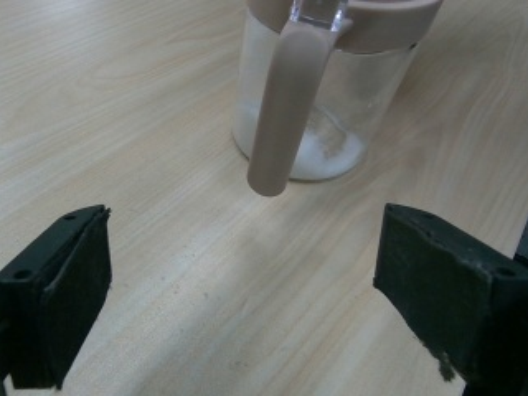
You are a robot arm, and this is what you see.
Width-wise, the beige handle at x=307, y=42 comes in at 1.7 cm.
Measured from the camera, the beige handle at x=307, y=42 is 11.5 cm away.
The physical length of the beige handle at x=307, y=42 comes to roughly 6.8 cm.
